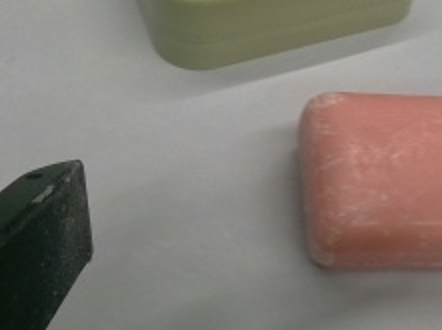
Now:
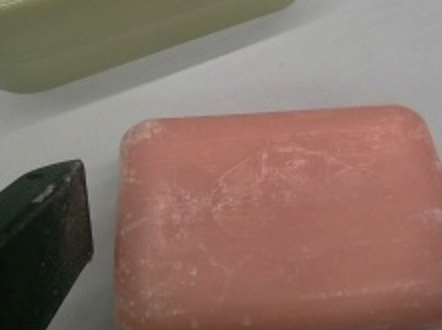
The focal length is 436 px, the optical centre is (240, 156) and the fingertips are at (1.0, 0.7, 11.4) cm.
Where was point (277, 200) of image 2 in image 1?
[437, 155]
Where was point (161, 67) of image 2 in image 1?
[302, 60]
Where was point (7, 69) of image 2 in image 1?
[189, 48]
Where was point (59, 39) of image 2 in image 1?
[236, 28]
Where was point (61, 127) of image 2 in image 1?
[229, 98]
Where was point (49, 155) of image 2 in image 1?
[223, 118]
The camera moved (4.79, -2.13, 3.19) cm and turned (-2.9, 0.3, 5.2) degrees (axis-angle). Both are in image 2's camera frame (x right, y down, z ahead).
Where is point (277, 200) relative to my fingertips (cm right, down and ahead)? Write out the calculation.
In image 1: (437, 155)
Lens distortion: small
Without the rotation = (437, 155) rotated by (2.9, -0.3, -5.2) degrees = (433, 115)
Shift in x = 433 - 277 = 156 px
Pixels from centre = 433 - 240 = 193 px
Depth = (focal length · move right - pixels from centre · move ahead) / shift = (436 · 4.79 - 193 · 3.19) / 156 = (2088.44 - 615.67) / 156 = 1472.77 / 156 = 9.4 cm
Right of the camera = (x - centre x) · depth / focal length = (277 - 240) · 9.4 / 436 = 0.8 cm
Down from the camera = (y - centre y) · depth / focal length = (200 - 156) · 9.4 / 436 = 0.9 cm
From the fingertips = (right, down, depth) - fingertips = (0.8, 0.9, 9.4) - (1.0, 0.7, 11.4) = (-0.2, 0.2, -2.0) cm
Between the fingers? yes
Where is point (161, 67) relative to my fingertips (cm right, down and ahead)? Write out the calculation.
In image 1: (302, 60)
Lens distortion: small
Without the rotation = (302, 60) rotated by (2.9, -0.3, -5.2) degrees = (290, 31)
Shift in x = 290 - 161 = 129 px
Pixels from centre = 290 - 240 = 50 px
Depth = (focal length · move right - pixels from centre · move ahead) / shift = (436 · 4.79 - 50 · 3.19) / 129 = (2088.44 - 159.5) / 129 = 1928.94 / 129 = 15.0 cm
Right of the camera = (x - centre x) · depth / focal length = (161 - 240) · 15.0 / 436 = -2.7 cm
Down from the camera = (y - centre y) · depth / focal length = (67 - 156) · 15.0 / 436 = -3.1 cm
From the fingertips = (right, down, depth) - fingertips = (-2.7, -3.1, 15.0) - (1.0, 0.7, 11.4) = (-3.7, -3.8, 3.6) cm
Between the fingers? no
